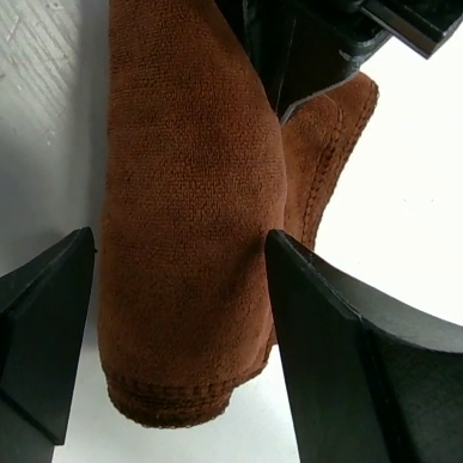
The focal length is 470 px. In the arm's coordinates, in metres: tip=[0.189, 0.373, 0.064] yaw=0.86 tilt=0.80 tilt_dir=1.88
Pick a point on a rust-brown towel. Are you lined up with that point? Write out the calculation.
Rust-brown towel: at (195, 164)
Where the gripper would land if it went straight down: (174, 238)
Offset right in the picture ≈ 0.009 m
Offset up in the picture ≈ 0.023 m
Picture right, in the arm's axes = (cos(yaw), sin(yaw)) = (cos(0.86), sin(0.86)) = (0.652, 0.758)
Picture up, in the arm's axes = (-sin(yaw), cos(yaw)) = (-0.758, 0.652)
Move = offset right × picture right + offset up × picture up = 0.009 × (0.652, 0.758) + 0.023 × (-0.758, 0.652) = (-0.012, 0.022) m
Target = tip + move = (0.189, 0.373) + (-0.012, 0.022) = (0.177, 0.395) m
Length of the move = √((-0.012)² + 0.022²) = 0.025 m
Lined up (within 0.02 m)? 0.025 ≥ 0.02, so no
